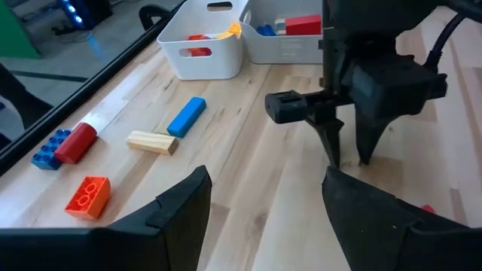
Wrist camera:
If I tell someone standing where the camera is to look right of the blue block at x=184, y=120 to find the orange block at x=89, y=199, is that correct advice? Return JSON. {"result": "no"}
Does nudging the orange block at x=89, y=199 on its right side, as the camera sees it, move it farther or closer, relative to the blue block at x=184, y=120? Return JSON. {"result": "farther"}
